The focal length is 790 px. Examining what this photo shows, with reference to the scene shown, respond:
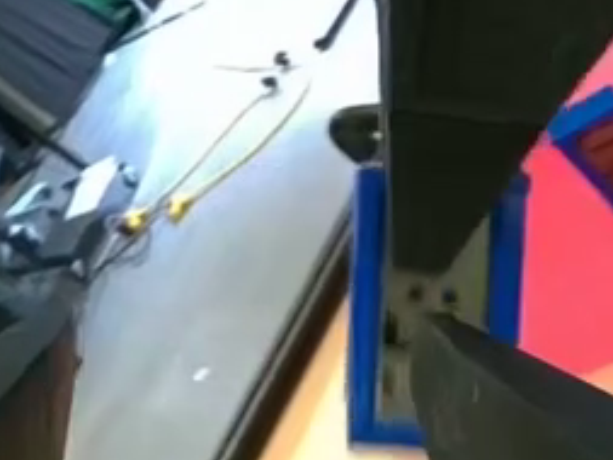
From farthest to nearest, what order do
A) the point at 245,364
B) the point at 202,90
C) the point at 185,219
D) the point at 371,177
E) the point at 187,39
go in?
the point at 187,39 → the point at 202,90 → the point at 185,219 → the point at 245,364 → the point at 371,177

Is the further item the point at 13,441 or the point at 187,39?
the point at 187,39

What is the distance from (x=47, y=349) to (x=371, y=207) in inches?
3.51

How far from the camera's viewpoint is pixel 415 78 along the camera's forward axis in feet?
0.46

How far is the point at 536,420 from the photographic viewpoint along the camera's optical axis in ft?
0.27

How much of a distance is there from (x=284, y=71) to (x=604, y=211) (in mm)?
2692

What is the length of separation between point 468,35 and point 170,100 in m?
3.75

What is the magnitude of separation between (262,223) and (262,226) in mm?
13

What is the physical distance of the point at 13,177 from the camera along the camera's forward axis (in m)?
3.69

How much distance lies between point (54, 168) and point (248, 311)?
75.34 inches

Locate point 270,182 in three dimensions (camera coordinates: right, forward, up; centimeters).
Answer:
(-12.9, 262.4, 15.7)

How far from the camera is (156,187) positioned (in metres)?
3.25

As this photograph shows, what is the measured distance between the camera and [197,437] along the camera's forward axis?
2081 millimetres

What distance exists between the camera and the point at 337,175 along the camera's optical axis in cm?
236.2

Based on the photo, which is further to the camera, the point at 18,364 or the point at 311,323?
the point at 311,323

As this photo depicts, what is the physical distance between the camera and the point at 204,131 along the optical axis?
3237 mm

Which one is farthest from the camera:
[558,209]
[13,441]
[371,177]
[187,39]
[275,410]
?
[187,39]

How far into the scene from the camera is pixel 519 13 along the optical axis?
0.441 ft

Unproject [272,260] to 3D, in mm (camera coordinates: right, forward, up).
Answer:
(-107, 2328, -88)

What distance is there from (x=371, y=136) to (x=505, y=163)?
44.9 cm

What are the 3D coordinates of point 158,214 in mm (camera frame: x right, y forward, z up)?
(-598, 3110, 63)

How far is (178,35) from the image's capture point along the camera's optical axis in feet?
14.29

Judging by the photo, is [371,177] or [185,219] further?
[185,219]
